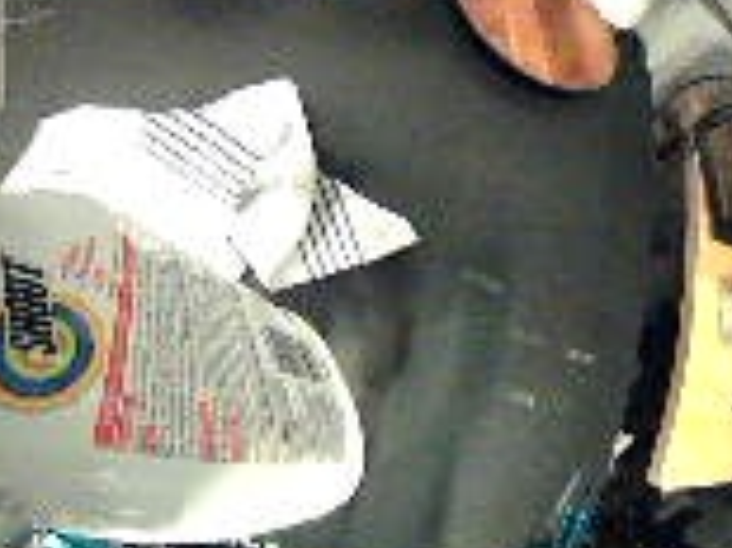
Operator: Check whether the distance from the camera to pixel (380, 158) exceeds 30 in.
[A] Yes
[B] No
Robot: B
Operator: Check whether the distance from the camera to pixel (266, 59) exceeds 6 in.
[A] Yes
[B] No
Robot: A
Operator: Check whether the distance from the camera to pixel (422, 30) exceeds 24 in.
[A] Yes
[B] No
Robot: B
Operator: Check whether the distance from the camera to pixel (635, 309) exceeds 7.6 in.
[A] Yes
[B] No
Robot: A
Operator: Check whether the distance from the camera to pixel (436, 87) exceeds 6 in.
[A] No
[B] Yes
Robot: B
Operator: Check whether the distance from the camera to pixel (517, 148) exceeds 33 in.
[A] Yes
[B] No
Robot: B
